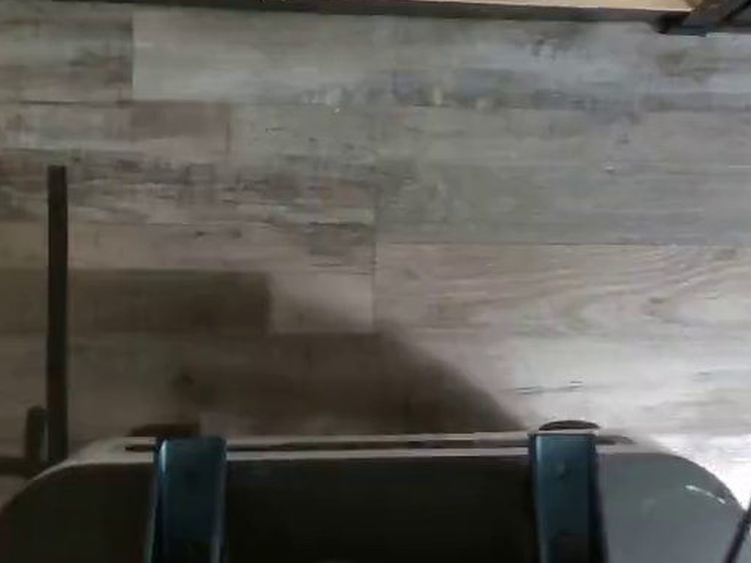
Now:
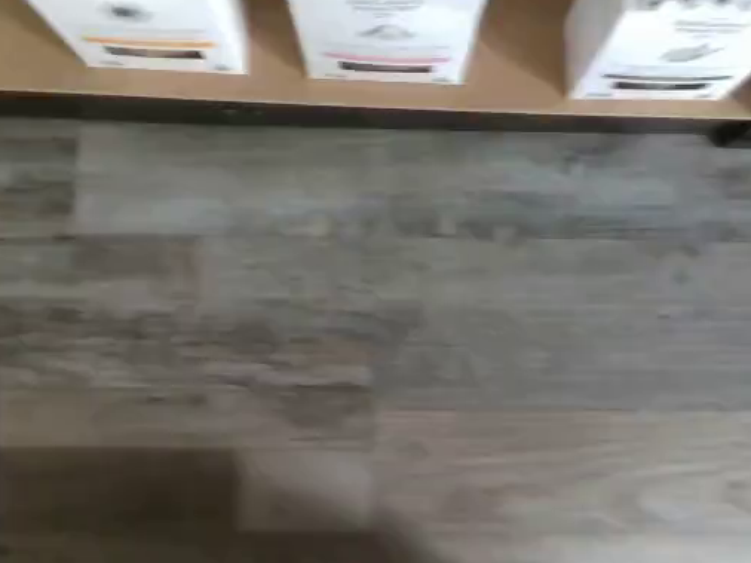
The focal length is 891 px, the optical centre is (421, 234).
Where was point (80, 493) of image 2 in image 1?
[146, 305]
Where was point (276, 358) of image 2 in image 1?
[299, 202]
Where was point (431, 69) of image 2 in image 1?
out of view
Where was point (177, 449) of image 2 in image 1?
[222, 272]
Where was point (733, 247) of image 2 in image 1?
[667, 116]
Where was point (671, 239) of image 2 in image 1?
[618, 110]
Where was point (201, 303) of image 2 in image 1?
[237, 157]
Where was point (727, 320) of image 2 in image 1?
[659, 175]
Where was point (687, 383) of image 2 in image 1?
[625, 225]
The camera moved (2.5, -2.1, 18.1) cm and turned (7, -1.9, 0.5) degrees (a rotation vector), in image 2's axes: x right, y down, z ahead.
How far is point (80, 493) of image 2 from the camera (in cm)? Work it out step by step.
Match in image 1: (146, 305)
Lens distortion: small
Without the rotation = (146, 305) rotated by (-7, 1.9, -0.5) degrees = (175, 417)
Disparity in x = 175 - 80 = 95 px
Pixels from centre = 175 - 421 = -246 px
Depth = (focal length * move right - pixels from centre * move ahead) / disparity = (891 * 2.5 - (-246) * 18.1) / 95 = (2227.5 - (-4452.6)) / 95 = 6680.1 / 95 = 70.3 cm
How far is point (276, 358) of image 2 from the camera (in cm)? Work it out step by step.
Match in image 1: (299, 202)
Lens distortion: small
Without the rotation = (299, 202) rotated by (-7, 1.9, -0.5) degrees = (329, 312)
Disparity in x = 329 - 276 = 53 px
Pixels from centre = 329 - 421 = -92 px
Depth = (focal length * move right - pixels from centre * move ahead) / disparity = (891 * 2.5 - (-92) * 18.1) / 53 = (2227.5 - (-1665.2)) / 53 = 3892.7 / 53 = 73.4 cm
